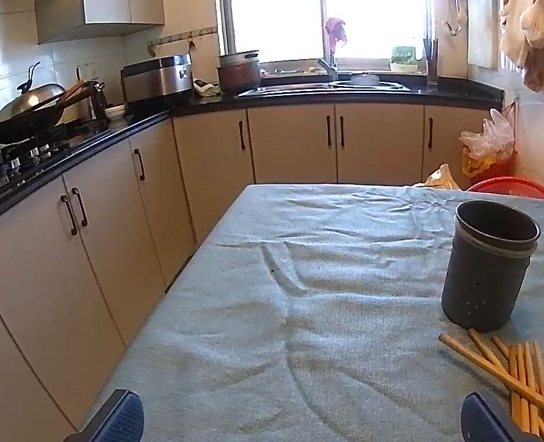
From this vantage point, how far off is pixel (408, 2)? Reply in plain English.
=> Roughly 1.74 metres from the viewpoint.
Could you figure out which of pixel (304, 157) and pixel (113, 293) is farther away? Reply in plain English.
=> Pixel (304, 157), it's more distant.
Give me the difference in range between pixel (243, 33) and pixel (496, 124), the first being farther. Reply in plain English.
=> Pixel (243, 33) sits 0.89 metres further back.
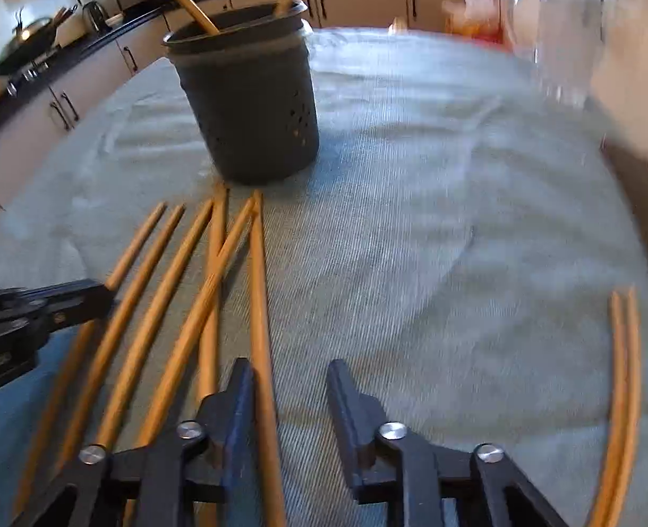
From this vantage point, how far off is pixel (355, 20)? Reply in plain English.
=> Roughly 1.07 metres from the viewpoint.
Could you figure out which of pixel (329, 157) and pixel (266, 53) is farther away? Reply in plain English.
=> Pixel (329, 157), it's more distant.
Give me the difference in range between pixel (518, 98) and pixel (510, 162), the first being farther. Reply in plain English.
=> Pixel (518, 98) sits 0.06 metres further back.
